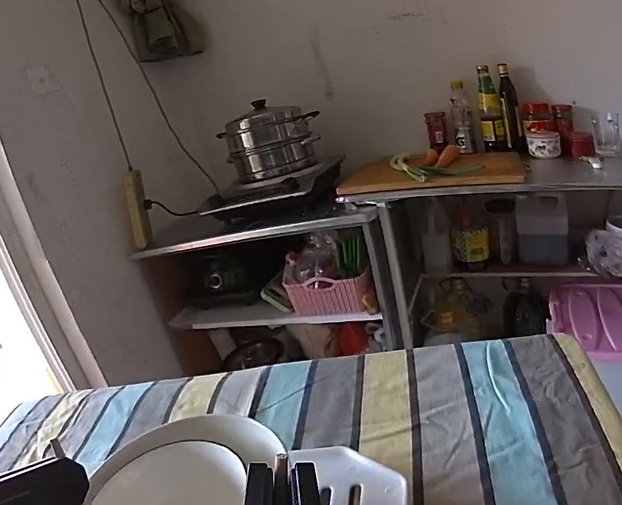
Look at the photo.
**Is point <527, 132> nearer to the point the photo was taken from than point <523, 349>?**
no

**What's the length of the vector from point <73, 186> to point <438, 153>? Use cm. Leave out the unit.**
98.9

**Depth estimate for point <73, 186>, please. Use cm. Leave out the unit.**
117.9

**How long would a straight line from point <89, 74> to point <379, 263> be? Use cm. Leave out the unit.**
100.6

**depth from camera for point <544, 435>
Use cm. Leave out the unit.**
32.2

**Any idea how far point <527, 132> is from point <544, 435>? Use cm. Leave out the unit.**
112.9

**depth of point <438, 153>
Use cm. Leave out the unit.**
124.6

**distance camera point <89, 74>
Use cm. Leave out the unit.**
125.0

